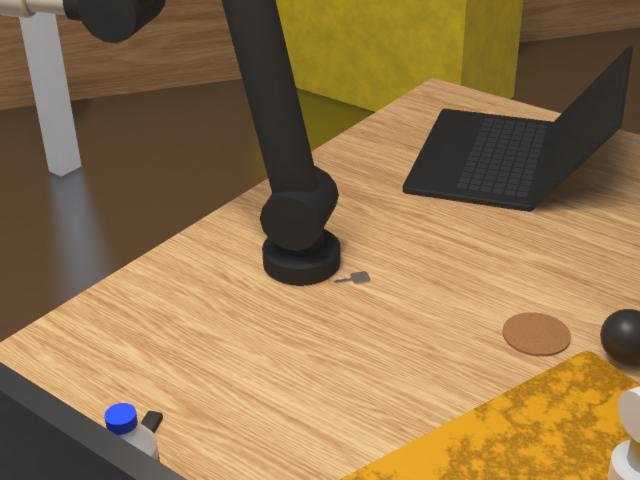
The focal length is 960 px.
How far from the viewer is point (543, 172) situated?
153.6 centimetres

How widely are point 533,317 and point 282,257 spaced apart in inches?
13.63

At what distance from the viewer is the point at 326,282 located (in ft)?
4.37

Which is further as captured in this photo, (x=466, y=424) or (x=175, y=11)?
(x=175, y=11)

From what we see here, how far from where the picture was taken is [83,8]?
1244 millimetres

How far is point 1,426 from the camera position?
728 millimetres

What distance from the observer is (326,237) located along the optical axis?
136.4cm

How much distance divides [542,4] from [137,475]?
10.930ft

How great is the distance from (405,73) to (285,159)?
188.0 cm

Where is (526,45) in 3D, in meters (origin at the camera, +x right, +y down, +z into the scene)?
(0.790, -0.744, 3.675)

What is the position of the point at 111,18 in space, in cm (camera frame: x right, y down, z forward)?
(-26.9, -28.6, 123.9)

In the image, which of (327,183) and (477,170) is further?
(477,170)

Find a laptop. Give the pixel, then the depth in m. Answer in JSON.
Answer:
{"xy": [518, 148], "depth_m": 1.629}

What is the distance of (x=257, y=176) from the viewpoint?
2850mm

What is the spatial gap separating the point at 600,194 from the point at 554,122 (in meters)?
0.23

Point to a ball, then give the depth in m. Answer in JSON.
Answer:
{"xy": [622, 336], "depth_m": 1.138}

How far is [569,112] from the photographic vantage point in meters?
1.65

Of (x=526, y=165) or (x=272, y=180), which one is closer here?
(x=272, y=180)

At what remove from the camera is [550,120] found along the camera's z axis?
5.721ft
